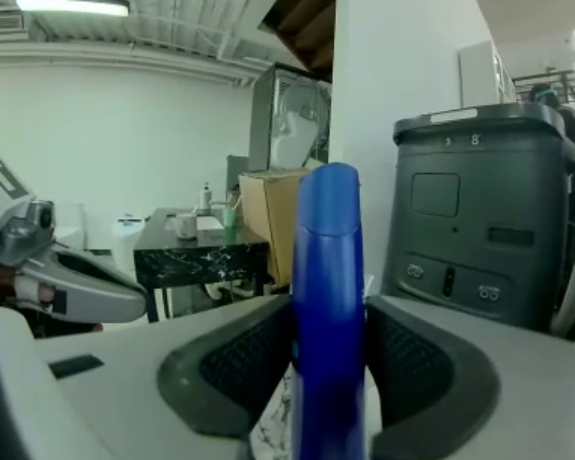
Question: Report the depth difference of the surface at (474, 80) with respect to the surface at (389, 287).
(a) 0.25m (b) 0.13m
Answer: (a) 0.25m

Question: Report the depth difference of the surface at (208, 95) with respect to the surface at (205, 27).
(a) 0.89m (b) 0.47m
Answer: (a) 0.89m

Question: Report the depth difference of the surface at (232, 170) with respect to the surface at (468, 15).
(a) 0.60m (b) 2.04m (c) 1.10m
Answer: (b) 2.04m

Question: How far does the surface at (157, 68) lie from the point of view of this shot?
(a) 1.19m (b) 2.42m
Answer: (b) 2.42m

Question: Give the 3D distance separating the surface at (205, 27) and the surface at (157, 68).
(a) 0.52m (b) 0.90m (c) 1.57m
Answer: (b) 0.90m

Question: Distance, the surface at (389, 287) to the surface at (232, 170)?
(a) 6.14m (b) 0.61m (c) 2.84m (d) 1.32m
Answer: (c) 2.84m

